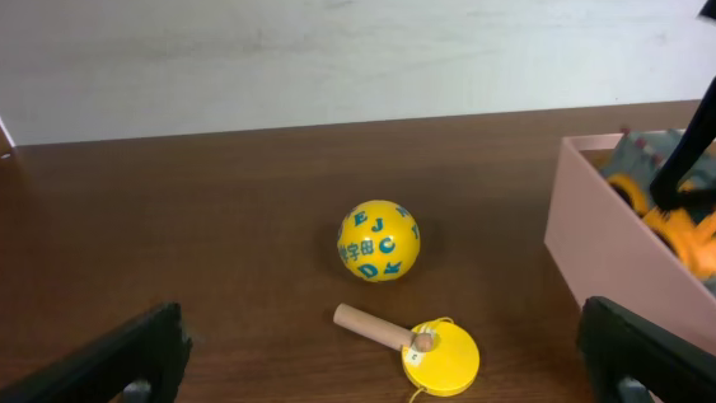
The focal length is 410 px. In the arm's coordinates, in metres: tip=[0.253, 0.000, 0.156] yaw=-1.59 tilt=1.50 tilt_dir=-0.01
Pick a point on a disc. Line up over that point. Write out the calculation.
Disc: pixel (440, 369)
Where the gripper would land: below the image
Offset right in the image ≈ 0.025 m
Offset up in the image ≈ 0.097 m
Image right, in the arm's axes = (cos(yaw), sin(yaw)) = (cos(-1.59), sin(-1.59)) = (-0.019, -1.000)
Image up, in the arm's axes = (-sin(yaw), cos(yaw)) = (1.000, -0.019)
Move = offset right × image right + offset up × image up = 0.025 × (-0.019, -1.000) + 0.097 × (1.000, -0.019) = (0.097, -0.027) m
New position = tip + move = (0.253, 0.000) + (0.097, -0.027) = (0.350, -0.027) m
Distance to move = √(0.097² + (-0.027)²) = 0.101 m
Already lined up (within 0.02 m)? 0.101 ≥ 0.02, so no
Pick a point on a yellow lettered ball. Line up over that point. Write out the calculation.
Yellow lettered ball: pixel (378, 237)
Where the gripper would land: below the image
Offset right in the image ≈ -0.015 m
Offset up in the image ≈ 0.188 m
Image right, in the arm's axes = (cos(yaw), sin(yaw)) = (cos(-1.59), sin(-1.59)) = (-0.019, -1.000)
Image up, in the arm's axes = (-sin(yaw), cos(yaw)) = (1.000, -0.019)
Move = offset right × image right + offset up × image up = -0.015 × (-0.019, -1.000) + 0.188 × (1.000, -0.019) = (0.188, 0.011) m
New position = tip + move = (0.253, 0.000) + (0.188, 0.011) = (0.441, 0.011) m
Distance to move = √(0.188² + 0.011²) = 0.188 m
Already lined up (within 0.02 m)? 0.188 ≥ 0.02, so no
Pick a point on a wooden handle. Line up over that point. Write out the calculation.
Wooden handle: pixel (394, 337)
Where the gripper would land: below the image
Offset right in the image ≈ -0.003 m
Offset up in the image ≈ 0.119 m
Image right, in the arm's axes = (cos(yaw), sin(yaw)) = (cos(-1.59), sin(-1.59)) = (-0.019, -1.000)
Image up, in the arm's axes = (-sin(yaw), cos(yaw)) = (1.000, -0.019)
Move = offset right × image right + offset up × image up = -0.003 × (-0.019, -1.000) + 0.119 × (1.000, -0.019) = (0.119, 0.001) m
New position = tip + move = (0.253, 0.000) + (0.119, 0.001) = (0.372, 0.001) m
Distance to move = √(0.119² + 0.001²) = 0.119 m
Already lined up (within 0.02 m)? 0.119 ≥ 0.02, so no
